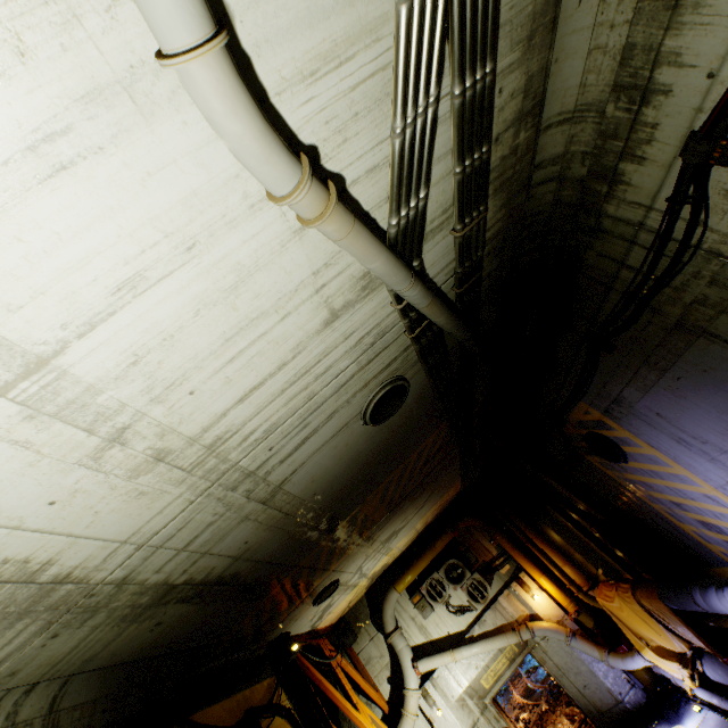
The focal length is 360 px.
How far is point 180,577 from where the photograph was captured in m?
4.22

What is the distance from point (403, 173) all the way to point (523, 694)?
78.4 ft

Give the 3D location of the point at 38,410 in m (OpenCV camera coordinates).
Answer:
(-1.89, 0.27, 2.11)

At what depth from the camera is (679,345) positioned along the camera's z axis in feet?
15.2

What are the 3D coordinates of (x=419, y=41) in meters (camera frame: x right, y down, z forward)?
(0.33, -1.92, 2.16)

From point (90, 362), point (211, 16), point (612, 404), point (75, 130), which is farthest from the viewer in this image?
point (612, 404)

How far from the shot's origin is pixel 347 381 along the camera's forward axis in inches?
163

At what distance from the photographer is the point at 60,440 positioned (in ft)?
7.59

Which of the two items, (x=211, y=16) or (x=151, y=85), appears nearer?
(x=211, y=16)

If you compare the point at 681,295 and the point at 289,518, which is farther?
the point at 289,518

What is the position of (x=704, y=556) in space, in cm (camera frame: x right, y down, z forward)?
(695, 393, 743)

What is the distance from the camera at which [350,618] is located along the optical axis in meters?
13.0

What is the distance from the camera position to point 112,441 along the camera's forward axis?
8.41 feet

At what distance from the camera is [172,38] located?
140 cm

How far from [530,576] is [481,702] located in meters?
3.98

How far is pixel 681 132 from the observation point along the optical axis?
10.6 ft

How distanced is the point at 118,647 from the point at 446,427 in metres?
6.12

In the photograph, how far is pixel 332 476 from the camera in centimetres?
538

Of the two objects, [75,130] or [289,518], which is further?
[289,518]

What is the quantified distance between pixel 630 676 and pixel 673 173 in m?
14.0

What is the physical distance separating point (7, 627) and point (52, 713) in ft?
6.00

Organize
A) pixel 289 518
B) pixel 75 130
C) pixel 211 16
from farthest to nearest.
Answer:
1. pixel 289 518
2. pixel 75 130
3. pixel 211 16

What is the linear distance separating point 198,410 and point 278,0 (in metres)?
2.58
